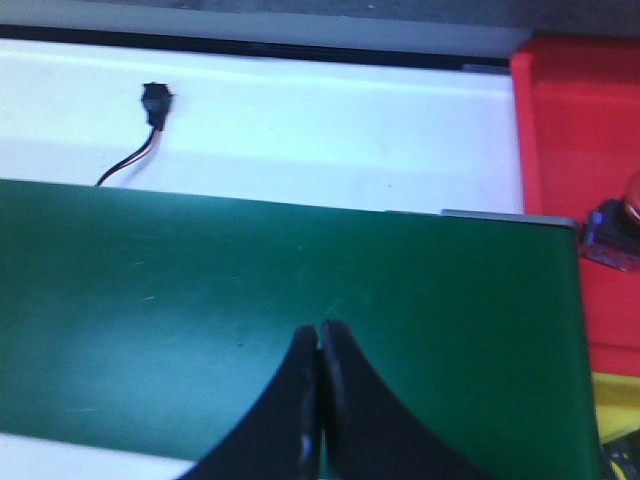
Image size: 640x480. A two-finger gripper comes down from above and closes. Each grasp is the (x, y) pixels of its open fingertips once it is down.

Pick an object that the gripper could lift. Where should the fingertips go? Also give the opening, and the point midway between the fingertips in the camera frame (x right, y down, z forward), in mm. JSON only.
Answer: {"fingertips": [[132, 108], [182, 107]], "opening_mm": 41, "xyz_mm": [-137, -100, 407]}

